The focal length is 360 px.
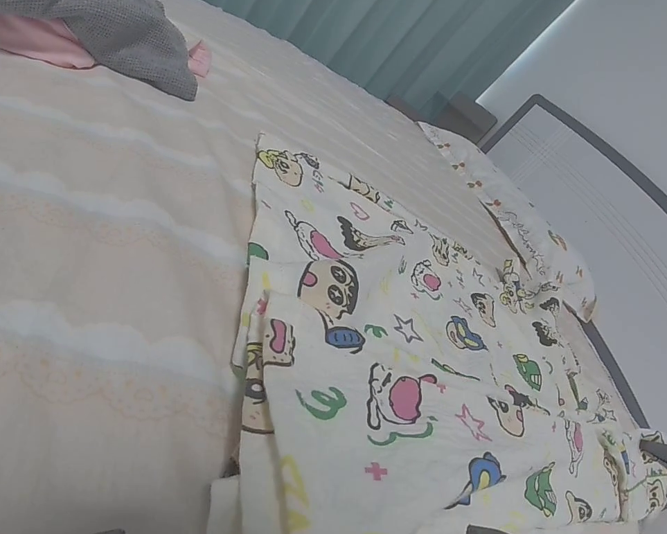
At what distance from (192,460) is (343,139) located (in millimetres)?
486

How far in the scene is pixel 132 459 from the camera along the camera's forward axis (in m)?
0.086

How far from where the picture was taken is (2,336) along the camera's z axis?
8.6 cm

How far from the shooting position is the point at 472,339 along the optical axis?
1.029 ft

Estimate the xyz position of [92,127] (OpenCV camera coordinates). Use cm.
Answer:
(-14.7, -9.7, 19.8)

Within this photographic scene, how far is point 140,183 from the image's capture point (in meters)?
0.184

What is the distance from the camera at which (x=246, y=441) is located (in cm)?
9.7

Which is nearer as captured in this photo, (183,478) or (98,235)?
(183,478)

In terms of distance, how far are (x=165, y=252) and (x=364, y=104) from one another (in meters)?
0.944

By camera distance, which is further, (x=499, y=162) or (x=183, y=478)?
(x=499, y=162)

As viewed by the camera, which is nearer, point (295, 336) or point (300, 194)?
point (295, 336)

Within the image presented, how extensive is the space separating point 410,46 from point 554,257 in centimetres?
123.3

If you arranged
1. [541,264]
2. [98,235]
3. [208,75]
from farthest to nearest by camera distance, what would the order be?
[541,264] → [208,75] → [98,235]

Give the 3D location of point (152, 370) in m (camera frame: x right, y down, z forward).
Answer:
(-0.063, 0.034, 0.111)

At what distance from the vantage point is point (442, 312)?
1.017 feet

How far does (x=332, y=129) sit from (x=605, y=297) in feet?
3.244

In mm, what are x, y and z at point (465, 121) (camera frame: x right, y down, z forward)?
(599, -680, 1620)

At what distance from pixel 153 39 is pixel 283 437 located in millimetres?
360

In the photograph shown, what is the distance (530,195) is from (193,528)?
1.483 metres

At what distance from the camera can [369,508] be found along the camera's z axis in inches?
3.56

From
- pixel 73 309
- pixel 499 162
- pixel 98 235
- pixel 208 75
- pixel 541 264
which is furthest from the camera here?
pixel 499 162

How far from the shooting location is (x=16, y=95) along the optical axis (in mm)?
180

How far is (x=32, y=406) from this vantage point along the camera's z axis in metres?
0.078
